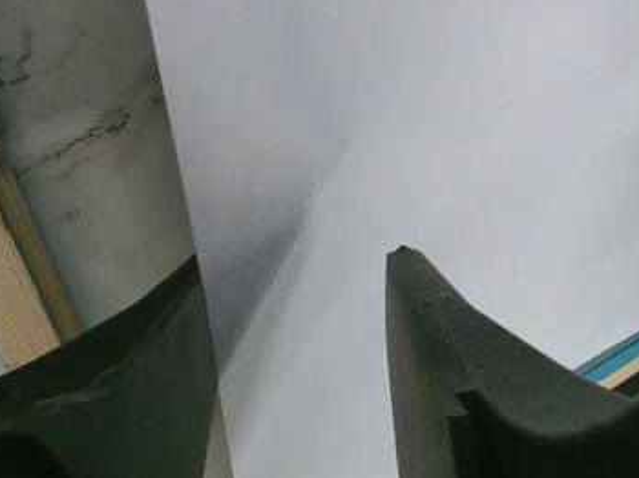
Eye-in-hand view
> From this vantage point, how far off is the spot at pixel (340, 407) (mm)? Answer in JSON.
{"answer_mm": 264}
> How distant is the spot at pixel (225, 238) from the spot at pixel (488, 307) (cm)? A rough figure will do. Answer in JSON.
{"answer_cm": 15}
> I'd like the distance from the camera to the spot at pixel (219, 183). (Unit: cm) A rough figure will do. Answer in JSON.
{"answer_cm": 17}
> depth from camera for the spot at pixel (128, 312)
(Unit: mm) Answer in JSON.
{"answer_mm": 106}
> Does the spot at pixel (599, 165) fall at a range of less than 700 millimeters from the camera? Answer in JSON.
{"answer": true}
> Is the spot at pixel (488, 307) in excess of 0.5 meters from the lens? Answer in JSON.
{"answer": false}
